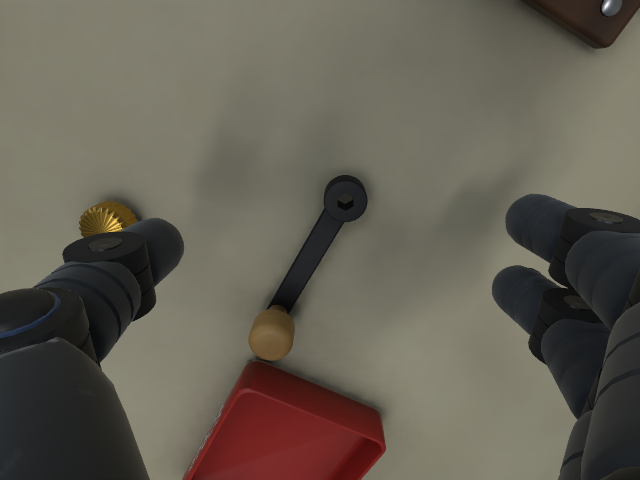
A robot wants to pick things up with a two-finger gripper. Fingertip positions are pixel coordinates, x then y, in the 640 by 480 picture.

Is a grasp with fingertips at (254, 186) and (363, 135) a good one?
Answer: No

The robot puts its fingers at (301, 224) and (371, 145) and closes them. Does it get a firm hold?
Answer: Yes

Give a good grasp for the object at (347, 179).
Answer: [[305, 199], [387, 192]]

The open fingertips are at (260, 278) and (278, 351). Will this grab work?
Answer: Yes

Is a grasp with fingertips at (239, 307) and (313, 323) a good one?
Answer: Yes

